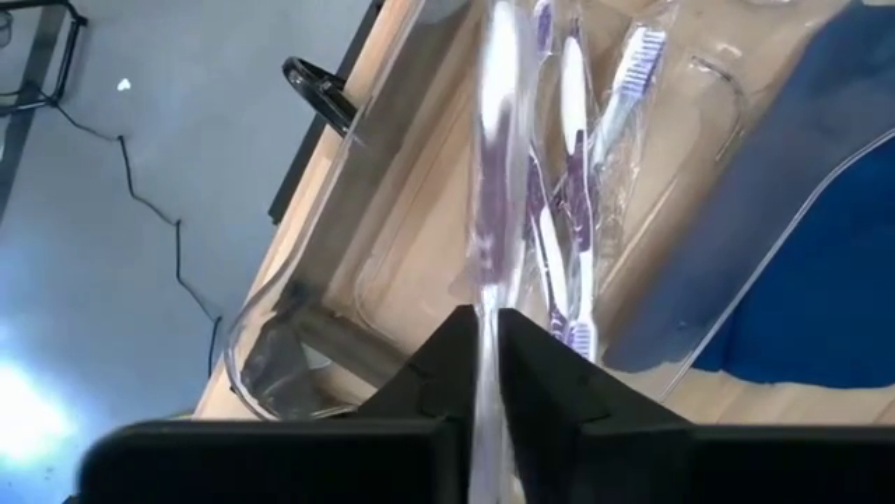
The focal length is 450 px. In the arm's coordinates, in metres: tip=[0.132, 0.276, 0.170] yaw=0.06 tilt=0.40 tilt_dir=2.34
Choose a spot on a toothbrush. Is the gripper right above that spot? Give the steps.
Toothbrush: at (541, 228)
Going straight down, the gripper lands at: (538, 281)
Error right in the picture ≈ 0.002 m
Error up in the picture ≈ 0.027 m
Picture right, in the arm's axes = (cos(yaw), sin(yaw)) = (cos(0.06), sin(0.06)) = (0.998, 0.060)
Picture up, in the arm's axes = (-sin(yaw), cos(yaw)) = (-0.060, 0.998)
Move = error right × picture right + error up × picture up = 0.002 × (0.998, 0.060) + 0.027 × (-0.060, 0.998) = (0.000, 0.027) m
Goal = tip + move = (0.132, 0.276) + (0.000, 0.027) = (0.132, 0.303) m
Length of the move = √(0.000² + 0.027²) = 0.027 m
Lined up (within 0.02 m)? 0.027 ≥ 0.02, so no
